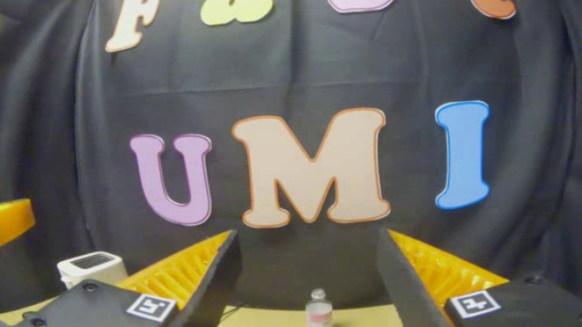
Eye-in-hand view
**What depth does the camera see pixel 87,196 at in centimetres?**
78.5 cm

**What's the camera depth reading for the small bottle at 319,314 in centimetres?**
54.9 cm

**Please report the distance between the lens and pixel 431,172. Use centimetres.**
63.8 cm

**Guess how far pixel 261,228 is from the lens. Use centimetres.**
71.0 cm

